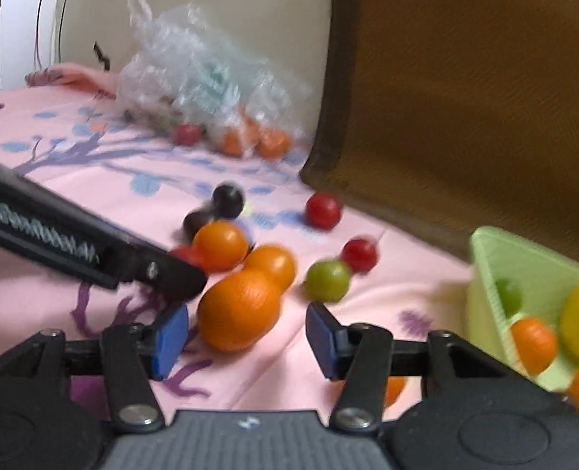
Tell me the distance from the viewpoint to point (384, 224). I need it in centimetres. Tell me briefly.
Answer:
The distance between the lens and point (384, 224) is 31.9 cm.
Which object, point (457, 121) or point (314, 39), has more distance to the camera? Tell me briefly.
Answer:
From the camera's viewpoint, the farther of point (457, 121) and point (314, 39) is point (314, 39).
how about point (79, 2), is it farther than 20 cm from the camera
Answer:
yes
